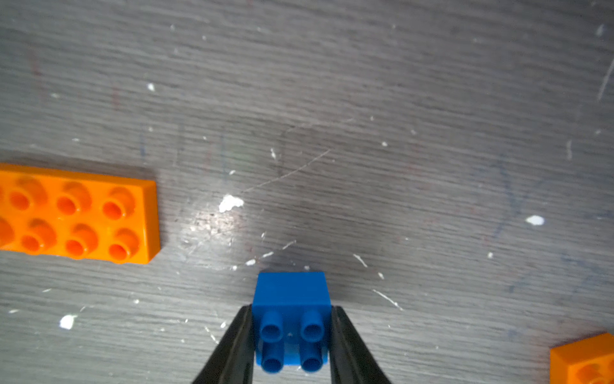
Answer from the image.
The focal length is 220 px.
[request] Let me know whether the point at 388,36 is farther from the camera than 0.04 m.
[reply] yes
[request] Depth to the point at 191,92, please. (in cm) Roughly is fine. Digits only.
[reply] 8
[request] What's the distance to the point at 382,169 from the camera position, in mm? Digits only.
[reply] 86
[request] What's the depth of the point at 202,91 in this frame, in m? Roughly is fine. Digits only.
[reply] 0.08
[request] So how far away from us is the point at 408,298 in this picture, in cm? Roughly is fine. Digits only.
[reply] 10
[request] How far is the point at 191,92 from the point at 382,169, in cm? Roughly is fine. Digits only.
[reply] 8
